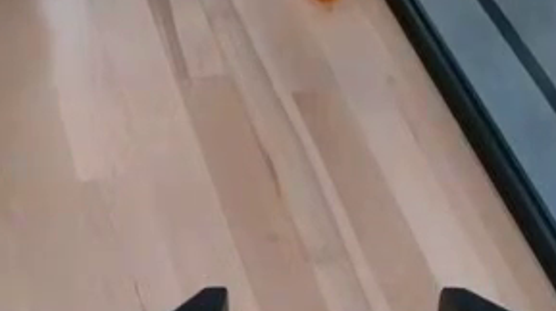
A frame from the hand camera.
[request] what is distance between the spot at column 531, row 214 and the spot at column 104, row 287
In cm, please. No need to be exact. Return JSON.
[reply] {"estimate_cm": 34}
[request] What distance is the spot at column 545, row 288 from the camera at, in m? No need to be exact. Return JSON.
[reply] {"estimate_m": 0.49}
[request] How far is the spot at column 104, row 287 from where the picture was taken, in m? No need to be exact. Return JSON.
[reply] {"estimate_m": 0.40}
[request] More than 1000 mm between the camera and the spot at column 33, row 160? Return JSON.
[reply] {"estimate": false}
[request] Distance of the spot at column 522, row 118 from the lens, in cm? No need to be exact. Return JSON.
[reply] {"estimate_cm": 190}
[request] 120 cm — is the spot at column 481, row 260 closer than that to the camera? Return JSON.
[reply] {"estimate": true}
